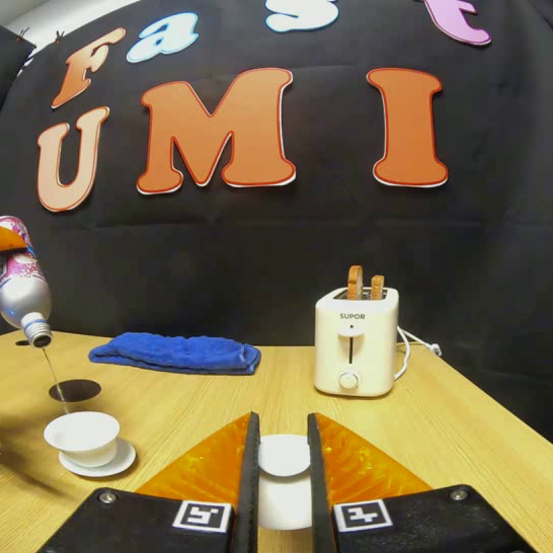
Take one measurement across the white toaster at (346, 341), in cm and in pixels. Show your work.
Actual size ~ 12.3 cm
Endpoints: (315, 341), (397, 342)
Size in the image = sqrt((397 - 315)**2 + (342 - 341)**2) = 82 px
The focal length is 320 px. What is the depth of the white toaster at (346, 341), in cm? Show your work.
Distance from the camera = focal length * actual size / size in the image = 320 * 12.3 / 82 = 48.0 cm
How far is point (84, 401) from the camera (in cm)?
41.7
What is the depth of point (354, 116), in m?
0.580
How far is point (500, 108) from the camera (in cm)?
49.1
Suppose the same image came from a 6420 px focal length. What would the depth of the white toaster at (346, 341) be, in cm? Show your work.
Distance from the camera = focal length * actual size / size in the image = 6420 * 12.3 / 82 = 963.0 cm
